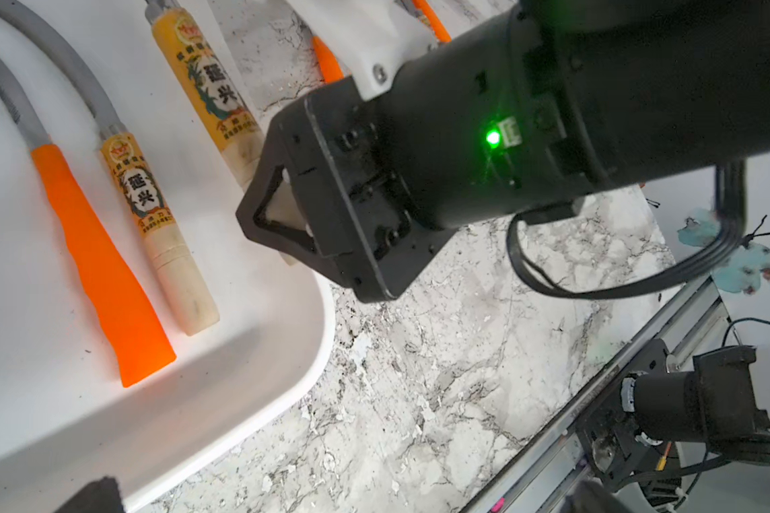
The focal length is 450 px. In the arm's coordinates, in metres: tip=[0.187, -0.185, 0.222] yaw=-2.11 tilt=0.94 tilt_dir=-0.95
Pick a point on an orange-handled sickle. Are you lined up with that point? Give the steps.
Orange-handled sickle: at (128, 318)
Going straight down, the gripper lands at: (184, 459)
Offset right in the image ≈ -0.029 m
Offset up in the image ≈ 0.069 m
Image right, in the arm's axes = (cos(yaw), sin(yaw)) = (cos(-2.11), sin(-2.11)) = (-0.513, -0.858)
Image up, in the arm's axes = (-sin(yaw), cos(yaw)) = (0.858, -0.513)
Move = offset right * image right + offset up * image up = -0.029 * (-0.513, -0.858) + 0.069 * (0.858, -0.513) = (0.074, -0.011) m
Target = tip + move = (0.187, -0.185) + (0.074, -0.011) = (0.261, -0.196) m
Distance to move = sqrt(0.074^2 + (-0.011)^2) = 0.075 m
Lined up (within 0.02 m)? 0.075 >= 0.02, so no
